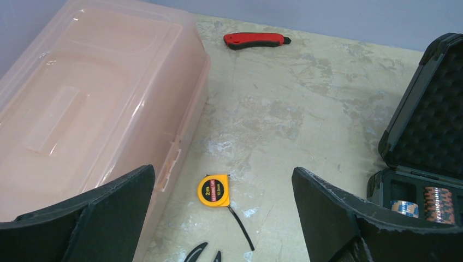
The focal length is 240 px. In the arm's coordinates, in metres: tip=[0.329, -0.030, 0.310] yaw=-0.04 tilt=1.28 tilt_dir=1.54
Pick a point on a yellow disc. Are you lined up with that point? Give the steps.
Yellow disc: pixel (213, 188)
Where the gripper would land if lowered vertically: (232, 217)
Offset right in the picture ≈ -0.034 m
Offset up in the picture ≈ 0.048 m
Picture right, in the arm's axes = (cos(yaw), sin(yaw)) = (cos(-0.04), sin(-0.04)) = (0.999, -0.040)
Picture up, in the arm's axes = (-sin(yaw), cos(yaw)) = (0.040, 0.999)
Move = offset right · picture right + offset up · picture up = -0.034 · (0.999, -0.040) + 0.048 · (0.040, 0.999) = (-0.032, 0.049) m
Target = tip + move = (0.329, -0.030) + (-0.032, 0.049) = (0.297, 0.019) m
Distance to move = √((-0.032)² + 0.049²) = 0.059 m
Lined up (within 0.02 m)? 0.059 ≥ 0.02, so no
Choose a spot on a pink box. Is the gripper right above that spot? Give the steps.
Pink box: pixel (103, 85)
Where the gripper would land if lowered vertically: (232, 217)
Offset right in the picture ≈ -0.150 m
Offset up in the picture ≈ 0.126 m
Picture right, in the arm's axes = (cos(yaw), sin(yaw)) = (cos(-0.04), sin(-0.04)) = (0.999, -0.040)
Picture up, in the arm's axes = (-sin(yaw), cos(yaw)) = (0.040, 0.999)
Move = offset right · picture right + offset up · picture up = -0.150 · (0.999, -0.040) + 0.126 · (0.040, 0.999) = (-0.145, 0.132) m
Target = tip + move = (0.329, -0.030) + (-0.145, 0.132) = (0.184, 0.102) m
Distance to move = √((-0.145)² + 0.132²) = 0.196 m
Lined up (within 0.02 m)? 0.196 ≥ 0.02, so no
